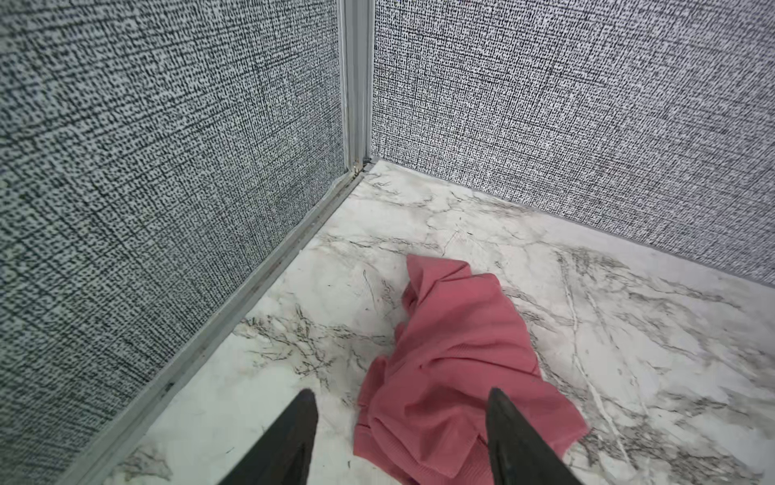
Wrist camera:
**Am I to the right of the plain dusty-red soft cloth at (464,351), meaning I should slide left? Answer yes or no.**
No.

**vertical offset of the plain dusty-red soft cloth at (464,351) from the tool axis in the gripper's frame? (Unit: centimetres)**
down: 8.0

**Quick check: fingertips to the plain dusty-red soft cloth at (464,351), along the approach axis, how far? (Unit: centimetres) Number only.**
10.0

